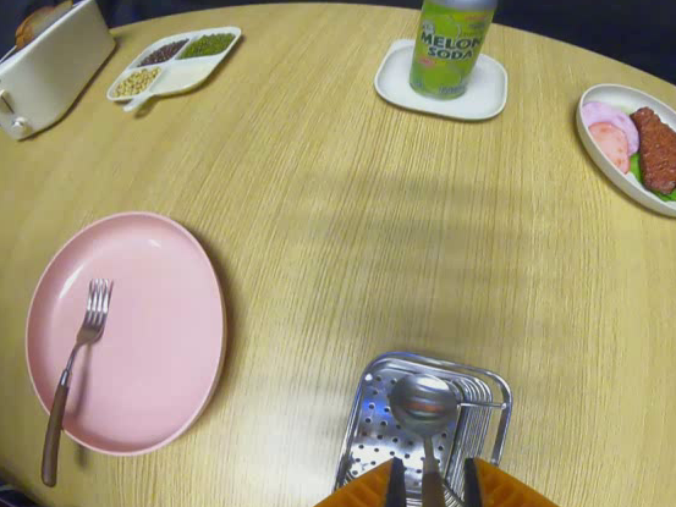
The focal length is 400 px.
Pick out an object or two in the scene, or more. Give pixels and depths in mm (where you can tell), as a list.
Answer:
- white toaster (44, 70)
- green soda bottle (455, 26): 274 mm
- metal spoon (426, 402): 240 mm
- wire cutlery holder (377, 423)
- pink plate (157, 362): 279 mm
- fork (73, 362)

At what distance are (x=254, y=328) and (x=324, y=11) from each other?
50.1 cm

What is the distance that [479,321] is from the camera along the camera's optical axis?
280 mm

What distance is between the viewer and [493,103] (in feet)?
1.220

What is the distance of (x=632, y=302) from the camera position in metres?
0.274

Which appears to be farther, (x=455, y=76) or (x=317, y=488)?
(x=455, y=76)

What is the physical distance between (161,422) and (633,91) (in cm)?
61.8

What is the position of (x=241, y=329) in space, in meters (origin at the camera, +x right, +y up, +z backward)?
(-0.074, -0.062, -0.292)

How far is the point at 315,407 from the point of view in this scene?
0.261m

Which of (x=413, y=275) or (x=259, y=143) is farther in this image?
(x=259, y=143)

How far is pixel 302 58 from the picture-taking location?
42.7 cm

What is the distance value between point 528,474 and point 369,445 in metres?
0.119

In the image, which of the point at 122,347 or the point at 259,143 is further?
the point at 259,143

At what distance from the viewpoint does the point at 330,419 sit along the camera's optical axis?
256 mm

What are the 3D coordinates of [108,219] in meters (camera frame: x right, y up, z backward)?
(-0.205, 0.041, -0.311)

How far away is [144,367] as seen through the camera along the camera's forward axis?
0.911 feet

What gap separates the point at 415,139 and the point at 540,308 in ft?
0.688

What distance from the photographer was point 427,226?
31.9 cm
